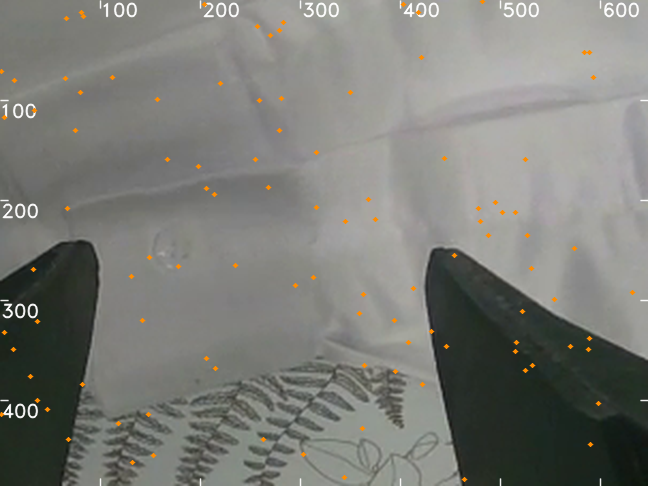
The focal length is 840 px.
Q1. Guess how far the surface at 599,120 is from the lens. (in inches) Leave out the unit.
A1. 8.3

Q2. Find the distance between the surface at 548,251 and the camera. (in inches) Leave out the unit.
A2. 8.8

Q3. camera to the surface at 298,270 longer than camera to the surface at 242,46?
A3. yes

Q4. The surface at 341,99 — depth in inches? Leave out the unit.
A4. 7.7

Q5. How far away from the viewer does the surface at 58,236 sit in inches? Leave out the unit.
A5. 7.9

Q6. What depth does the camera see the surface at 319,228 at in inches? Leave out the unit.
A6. 8.3

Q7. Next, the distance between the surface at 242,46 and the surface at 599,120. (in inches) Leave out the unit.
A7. 3.6

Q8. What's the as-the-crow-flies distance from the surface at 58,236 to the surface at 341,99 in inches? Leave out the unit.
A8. 3.0

